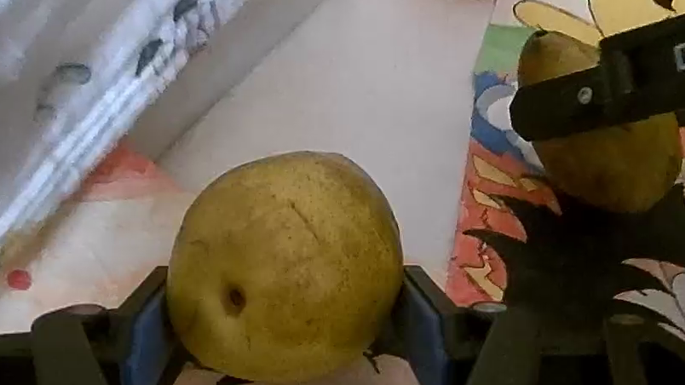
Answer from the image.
<question>Determine the physical width of the smooth round yellow fruit at column 288, row 261.</question>
<answer>Close to 4.8 cm.</answer>
<question>Could you estimate how far the smooth round yellow fruit at column 288, row 261 is from the camera?</question>
<answer>Approximately 11.8 cm.</answer>
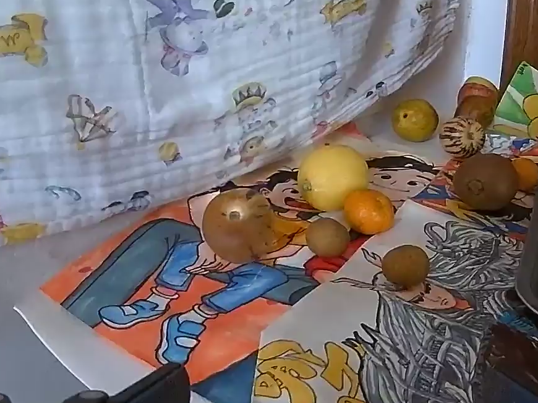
<question>Determine the physical width of the tangerine at column 368, row 210.</question>
<answer>Close to 3.7 cm.</answer>
<question>Could you estimate how far the tangerine at column 368, row 210 is from the camera?</question>
<answer>Approximately 33.9 cm.</answer>
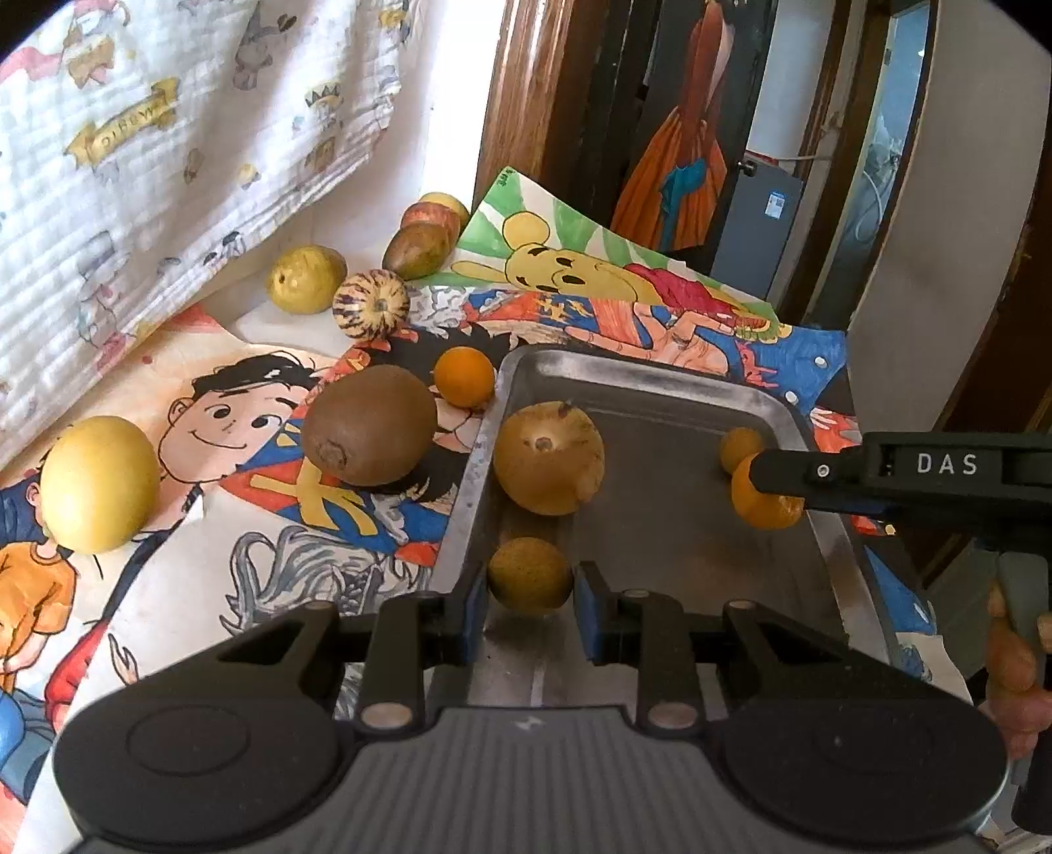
<question>Determine the physical width of the large tan fruit at column 549, row 464.</question>
<answer>Close to 4.8 cm.</answer>
<question>Could you estimate how far the small round brown-green fruit at column 531, row 579 is from the camera?</question>
<answer>Approximately 14.1 cm.</answer>
